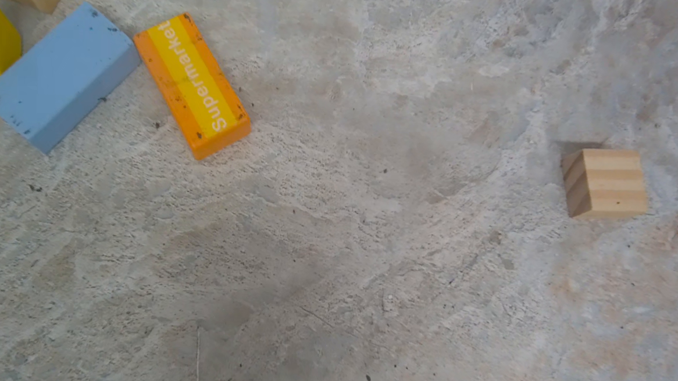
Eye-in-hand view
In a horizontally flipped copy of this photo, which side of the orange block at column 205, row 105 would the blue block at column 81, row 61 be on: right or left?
right
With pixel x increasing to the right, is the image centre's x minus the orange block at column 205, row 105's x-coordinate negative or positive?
positive
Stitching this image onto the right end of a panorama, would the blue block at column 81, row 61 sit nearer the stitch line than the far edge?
yes
